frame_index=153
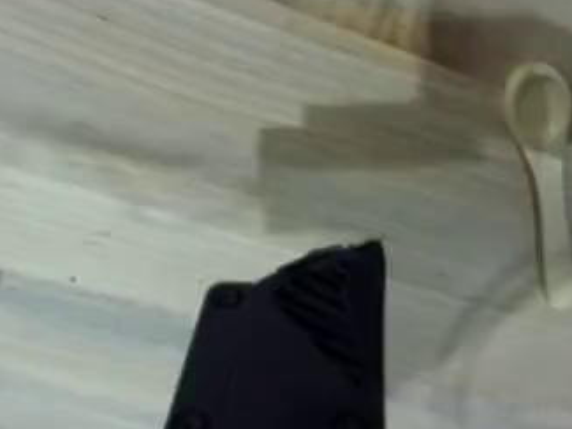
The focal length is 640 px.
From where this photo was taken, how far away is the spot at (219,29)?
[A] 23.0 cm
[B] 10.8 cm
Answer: [A]
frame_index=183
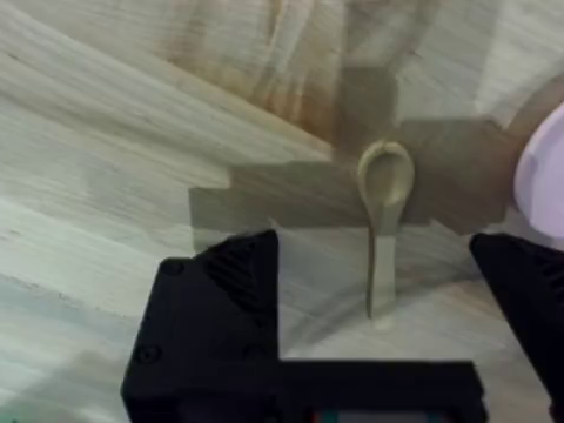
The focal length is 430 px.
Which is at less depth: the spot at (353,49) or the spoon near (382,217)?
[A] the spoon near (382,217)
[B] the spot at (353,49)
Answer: [B]
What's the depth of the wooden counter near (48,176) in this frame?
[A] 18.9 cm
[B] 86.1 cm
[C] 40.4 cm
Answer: [A]
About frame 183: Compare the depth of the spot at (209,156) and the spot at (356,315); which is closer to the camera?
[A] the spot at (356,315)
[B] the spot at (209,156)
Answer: [B]
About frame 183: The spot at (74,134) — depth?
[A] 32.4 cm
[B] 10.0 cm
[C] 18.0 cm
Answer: [C]
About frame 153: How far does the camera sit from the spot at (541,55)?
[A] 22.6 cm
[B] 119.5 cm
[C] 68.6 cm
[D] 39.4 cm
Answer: [A]
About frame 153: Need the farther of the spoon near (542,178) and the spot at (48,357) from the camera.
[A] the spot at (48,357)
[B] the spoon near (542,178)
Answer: [A]
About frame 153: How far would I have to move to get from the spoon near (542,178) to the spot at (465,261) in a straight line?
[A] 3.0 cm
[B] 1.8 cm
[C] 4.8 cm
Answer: [C]
